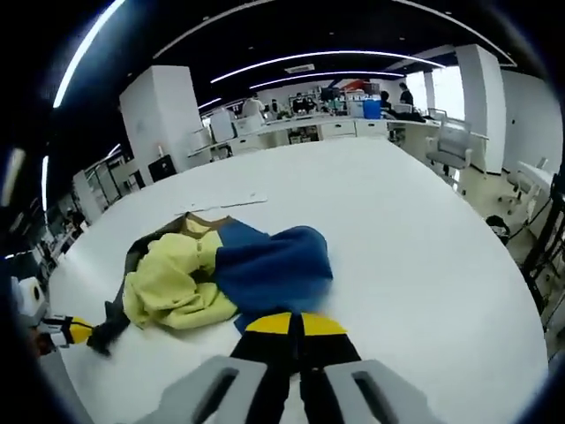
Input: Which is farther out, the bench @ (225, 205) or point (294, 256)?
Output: The bench @ (225, 205).
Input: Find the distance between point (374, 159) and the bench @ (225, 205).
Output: Roughly 44.7 centimeters.
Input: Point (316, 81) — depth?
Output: Roughly 443.2 centimeters.
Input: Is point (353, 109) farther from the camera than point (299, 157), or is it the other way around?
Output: Point (353, 109).
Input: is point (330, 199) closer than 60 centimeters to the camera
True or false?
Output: True.
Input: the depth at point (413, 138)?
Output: Roughly 232.4 centimeters.
